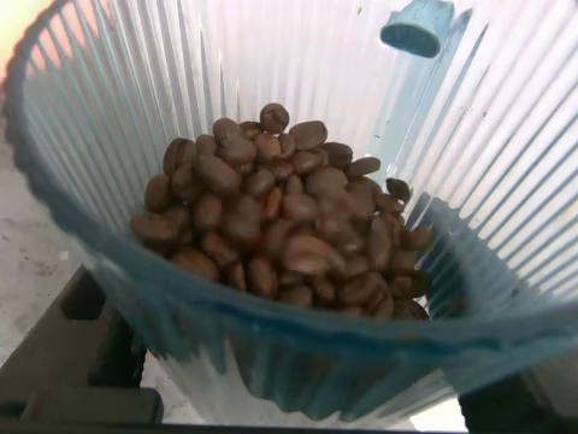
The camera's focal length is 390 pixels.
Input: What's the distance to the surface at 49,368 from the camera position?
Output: 6.4 centimeters
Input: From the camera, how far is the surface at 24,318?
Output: 14.8 centimeters
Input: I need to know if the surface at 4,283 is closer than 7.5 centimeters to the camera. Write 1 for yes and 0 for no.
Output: 0
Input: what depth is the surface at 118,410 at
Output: 5.8 centimeters
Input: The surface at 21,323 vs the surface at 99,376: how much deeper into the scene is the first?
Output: 8.0 centimeters
